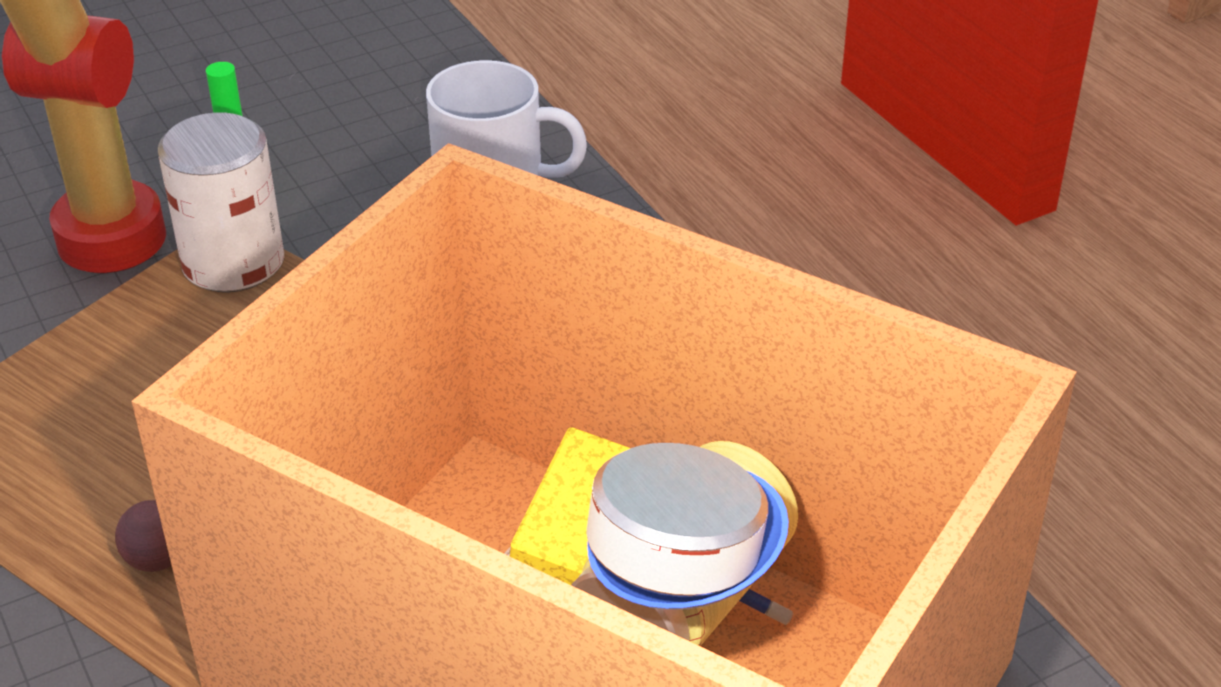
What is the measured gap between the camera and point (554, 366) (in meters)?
1.06

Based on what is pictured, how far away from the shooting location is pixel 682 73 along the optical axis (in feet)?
9.08

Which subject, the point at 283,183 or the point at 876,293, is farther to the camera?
the point at 876,293

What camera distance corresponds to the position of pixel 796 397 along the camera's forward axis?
37.78 inches

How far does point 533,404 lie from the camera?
1.09 m

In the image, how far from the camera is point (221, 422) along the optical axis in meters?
0.84

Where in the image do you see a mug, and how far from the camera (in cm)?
(493, 99), 135.6 cm

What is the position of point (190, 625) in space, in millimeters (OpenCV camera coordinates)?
(-228, 153, 952)

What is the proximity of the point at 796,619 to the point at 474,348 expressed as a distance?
0.848 feet

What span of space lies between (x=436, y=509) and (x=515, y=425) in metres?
0.07

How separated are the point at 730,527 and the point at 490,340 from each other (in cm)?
30.2

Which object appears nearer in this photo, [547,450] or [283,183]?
[547,450]

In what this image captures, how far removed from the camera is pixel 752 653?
3.297 ft

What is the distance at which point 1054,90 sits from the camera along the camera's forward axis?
7.623 ft

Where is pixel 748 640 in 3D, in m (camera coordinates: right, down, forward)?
(0.080, 0.171, 1.012)

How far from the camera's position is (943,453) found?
92.4 cm

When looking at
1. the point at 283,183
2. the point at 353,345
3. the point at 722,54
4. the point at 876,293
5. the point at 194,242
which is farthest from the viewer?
the point at 722,54

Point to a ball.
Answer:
(142, 538)

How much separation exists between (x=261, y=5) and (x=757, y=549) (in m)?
0.93
